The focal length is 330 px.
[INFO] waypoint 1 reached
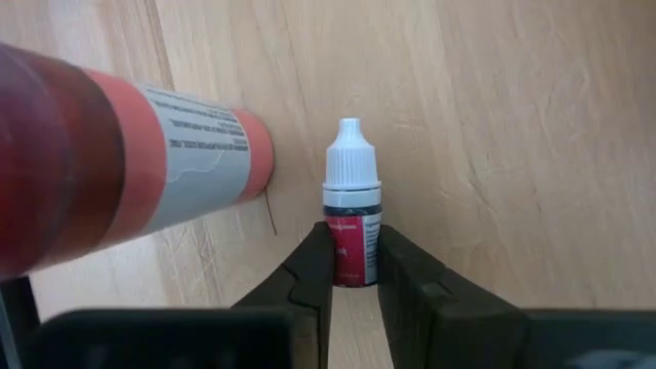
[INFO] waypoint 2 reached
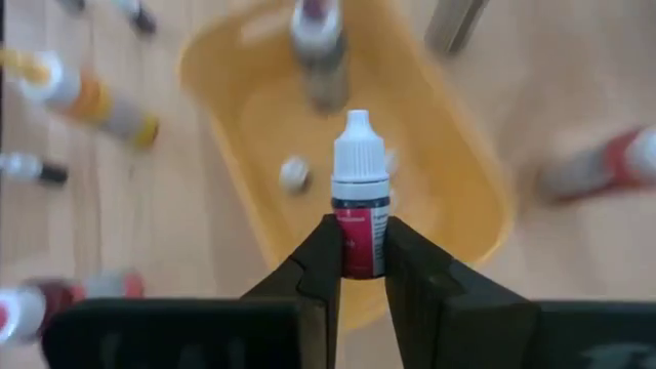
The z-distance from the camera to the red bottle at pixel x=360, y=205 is 0.095 m.
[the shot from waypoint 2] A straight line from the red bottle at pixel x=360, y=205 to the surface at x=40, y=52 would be 0.388 m long.
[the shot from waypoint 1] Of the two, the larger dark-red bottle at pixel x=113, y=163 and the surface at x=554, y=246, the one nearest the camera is the larger dark-red bottle at pixel x=113, y=163.
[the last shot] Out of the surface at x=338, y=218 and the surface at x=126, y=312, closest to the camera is the surface at x=126, y=312.
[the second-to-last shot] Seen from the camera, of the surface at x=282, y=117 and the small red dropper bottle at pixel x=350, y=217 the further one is the surface at x=282, y=117.
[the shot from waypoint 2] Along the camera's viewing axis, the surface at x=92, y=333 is 0.035 m out.
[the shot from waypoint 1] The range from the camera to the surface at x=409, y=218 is 0.107 m.
